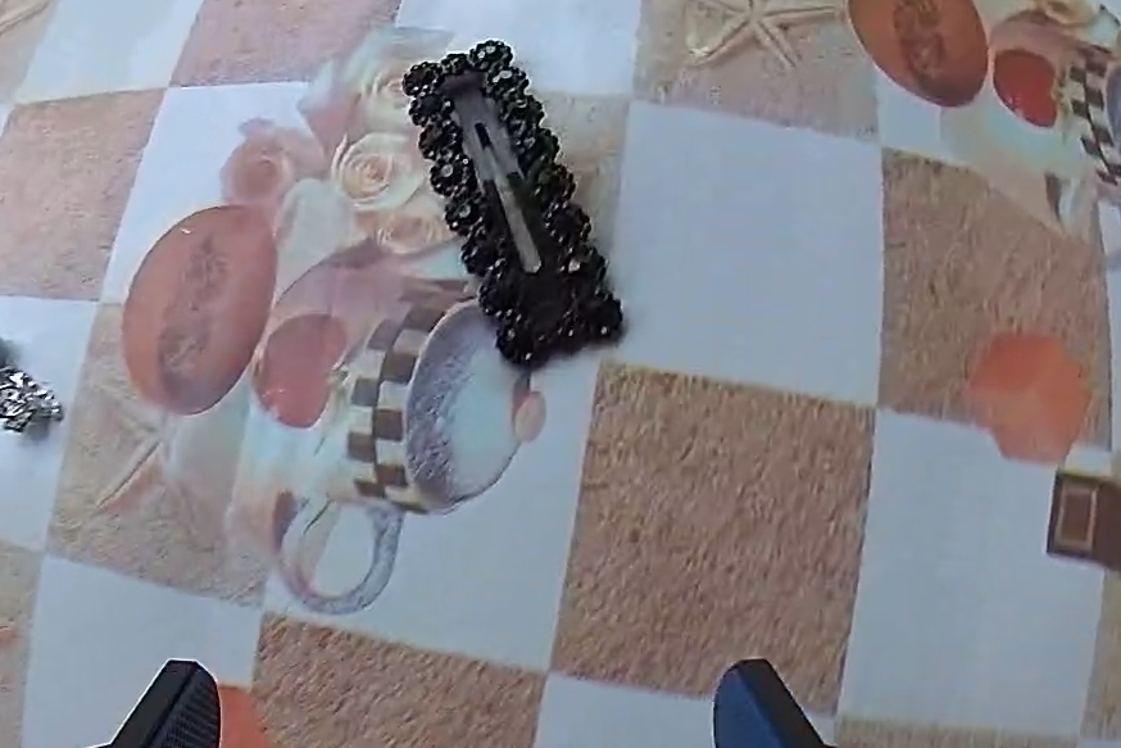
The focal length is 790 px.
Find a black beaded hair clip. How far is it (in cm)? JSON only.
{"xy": [495, 170], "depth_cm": 16.6}
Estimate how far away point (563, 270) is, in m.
0.16
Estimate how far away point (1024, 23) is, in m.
0.15
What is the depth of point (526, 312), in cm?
16.4
